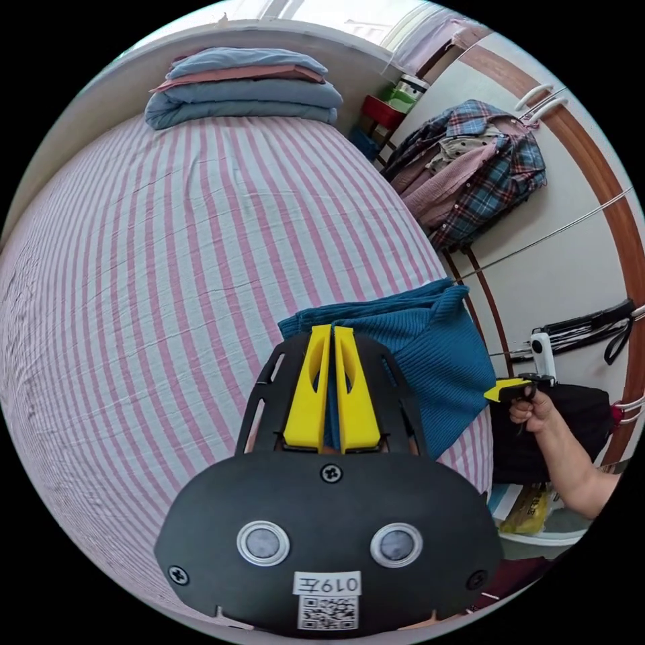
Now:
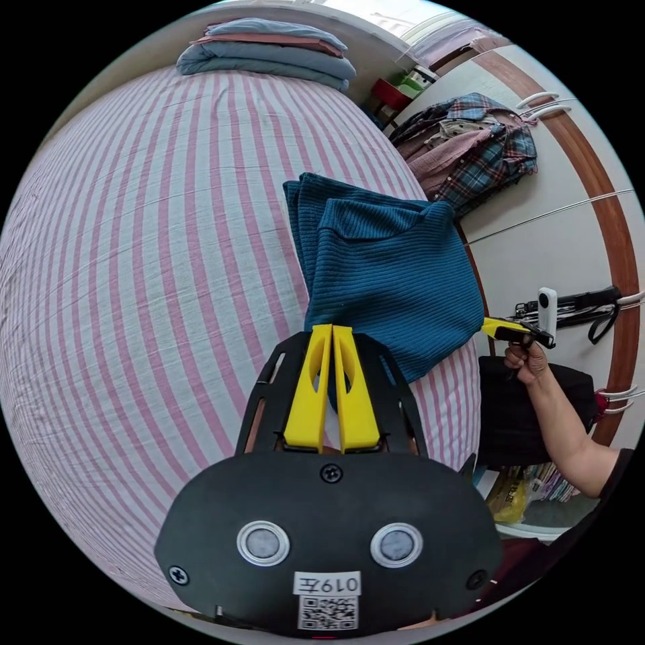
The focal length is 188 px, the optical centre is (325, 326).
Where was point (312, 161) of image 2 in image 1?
[306, 257]
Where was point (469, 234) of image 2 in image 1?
[481, 258]
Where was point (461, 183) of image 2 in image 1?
[469, 210]
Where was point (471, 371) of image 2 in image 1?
[479, 431]
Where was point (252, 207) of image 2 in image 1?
[251, 346]
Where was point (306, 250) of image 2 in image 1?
hidden
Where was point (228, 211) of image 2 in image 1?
[227, 356]
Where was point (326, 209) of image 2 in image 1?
hidden
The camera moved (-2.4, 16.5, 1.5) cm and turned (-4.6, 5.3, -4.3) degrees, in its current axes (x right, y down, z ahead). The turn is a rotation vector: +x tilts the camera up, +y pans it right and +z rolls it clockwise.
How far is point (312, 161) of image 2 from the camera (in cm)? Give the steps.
Same point in image 1: (306, 257)
Lens distortion: too large to triangulate
Depth by eye ≈ 27.0 cm
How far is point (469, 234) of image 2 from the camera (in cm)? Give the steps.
Same point in image 1: (481, 258)
Lens distortion: too large to triangulate
Depth by eye ≈ 85.8 cm
